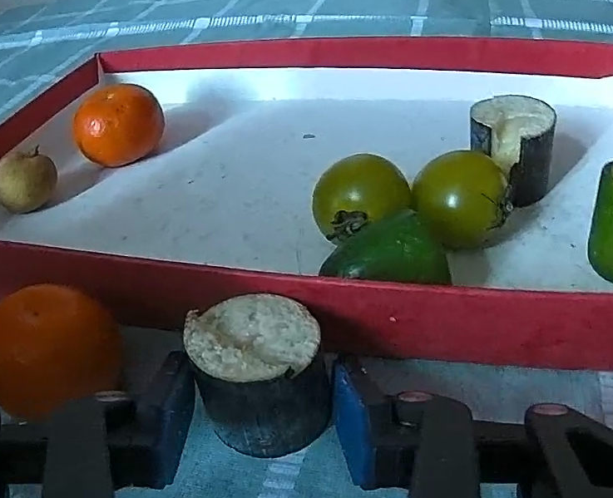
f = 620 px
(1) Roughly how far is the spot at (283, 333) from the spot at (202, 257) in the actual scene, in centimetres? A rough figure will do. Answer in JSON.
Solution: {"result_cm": 9}
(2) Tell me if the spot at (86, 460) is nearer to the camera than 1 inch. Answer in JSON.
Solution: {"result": false}
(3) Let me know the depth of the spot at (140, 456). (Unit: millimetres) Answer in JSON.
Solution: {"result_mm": 88}
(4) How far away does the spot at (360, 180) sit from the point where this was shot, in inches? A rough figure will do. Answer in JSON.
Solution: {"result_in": 8}
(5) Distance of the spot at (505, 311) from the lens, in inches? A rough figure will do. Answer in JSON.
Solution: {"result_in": 6}
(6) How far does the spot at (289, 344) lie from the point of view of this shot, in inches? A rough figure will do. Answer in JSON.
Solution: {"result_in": 6}
